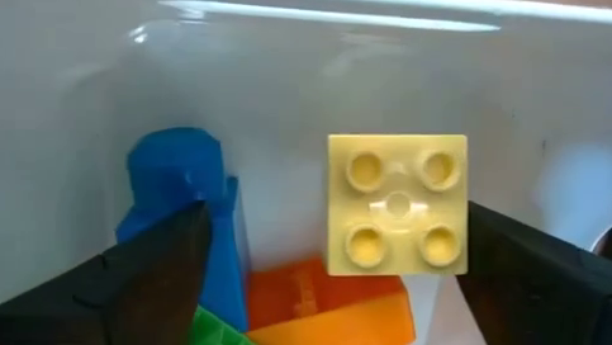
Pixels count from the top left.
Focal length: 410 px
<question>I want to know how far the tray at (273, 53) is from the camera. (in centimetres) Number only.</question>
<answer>12.6</answer>
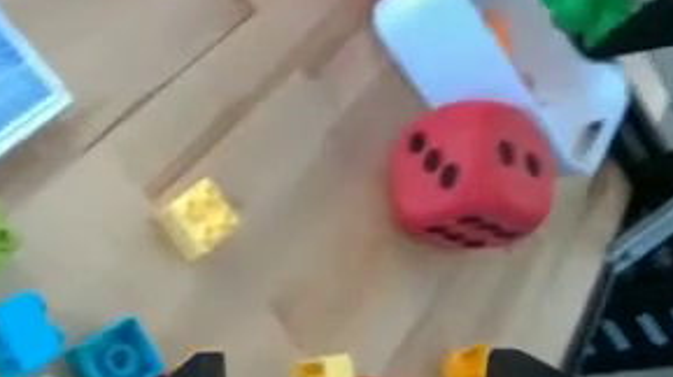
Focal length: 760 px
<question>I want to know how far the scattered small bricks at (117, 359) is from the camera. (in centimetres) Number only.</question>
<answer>34.7</answer>
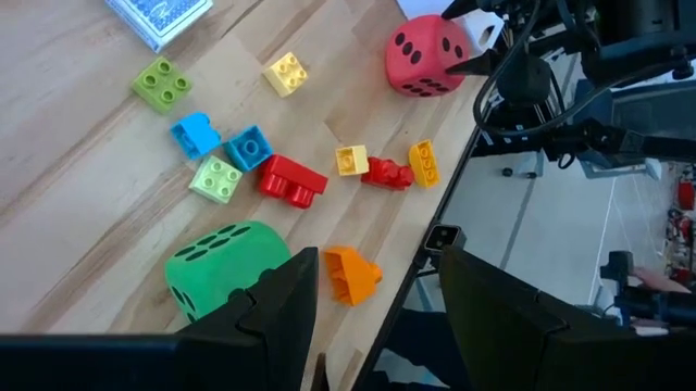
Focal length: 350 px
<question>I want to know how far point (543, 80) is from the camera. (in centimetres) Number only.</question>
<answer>35.8</answer>
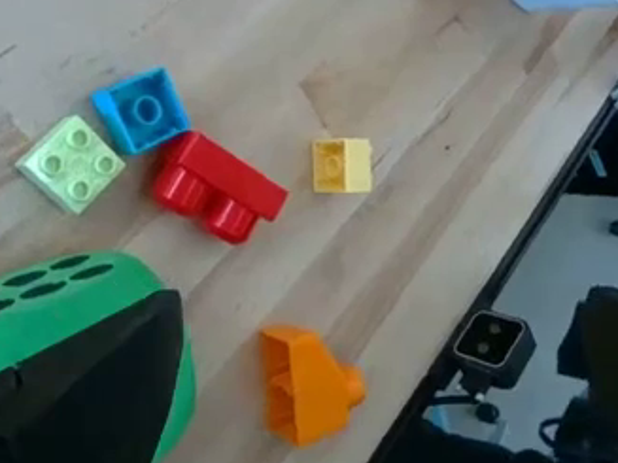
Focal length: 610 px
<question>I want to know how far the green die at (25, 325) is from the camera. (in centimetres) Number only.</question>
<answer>21.7</answer>
